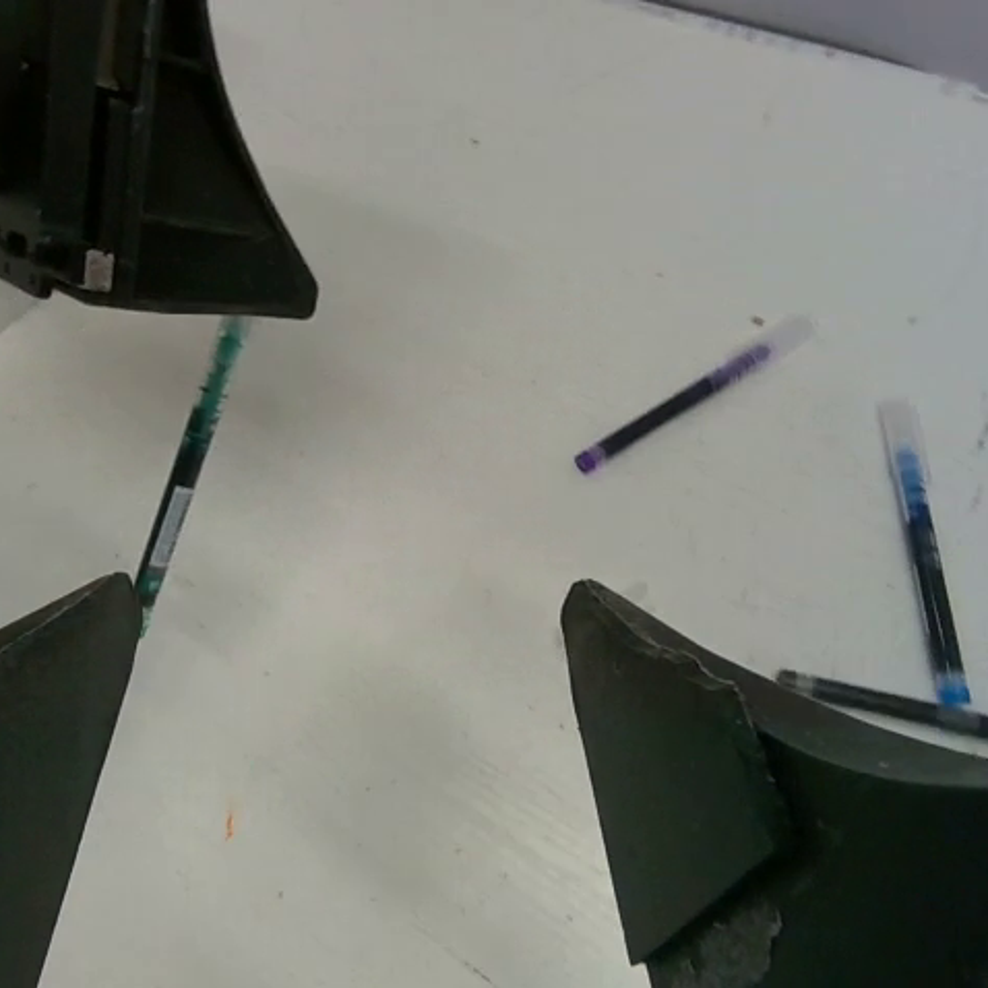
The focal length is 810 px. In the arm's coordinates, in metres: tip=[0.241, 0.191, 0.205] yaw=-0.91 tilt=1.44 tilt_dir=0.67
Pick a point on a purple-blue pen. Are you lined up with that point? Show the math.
Purple-blue pen: pixel (788, 331)
Going straight down, the gripper lands at: (427, 809)
Error right in the picture ≈ 0.187 m
Error up in the picture ≈ 0.222 m
Picture right, in the arm's axes = (cos(yaw), sin(yaw)) = (cos(-0.91), sin(-0.91)) = (0.614, -0.790)
Picture up, in the arm's axes = (-sin(yaw), cos(yaw)) = (0.790, 0.614)
Move = error right * picture right + error up * picture up = 0.187 * (0.614, -0.790) + 0.222 * (0.790, 0.614) = (0.290, -0.011) m
Goal = tip + move = (0.241, 0.191) + (0.290, -0.011) = (0.531, 0.180) m
Length of the move = sqrt(0.290^2 + (-0.011)^2) = 0.290 m
Lined up (within 0.02 m)? 0.290 >= 0.02, so no
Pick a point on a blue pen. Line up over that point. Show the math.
Blue pen: pixel (900, 422)
Going straight down, the gripper lands at: (427, 809)
Error right in the picture ≈ 0.222 m
Error up in the picture ≈ 0.163 m
Picture right, in the arm's axes = (cos(yaw), sin(yaw)) = (cos(-0.91), sin(-0.91)) = (0.614, -0.790)
Picture up, in the arm's axes = (-sin(yaw), cos(yaw)) = (0.790, 0.614)
Move = error right * picture right + error up * picture up = 0.222 * (0.614, -0.790) + 0.163 * (0.790, 0.614) = (0.265, -0.075) m
Goal = tip + move = (0.241, 0.191) + (0.265, -0.075) = (0.506, 0.116) m
Length of the move = sqrt(0.265^2 + (-0.075)^2) = 0.275 m
Lined up to begin with (within 0.02 m)? 0.275 >= 0.02, so no
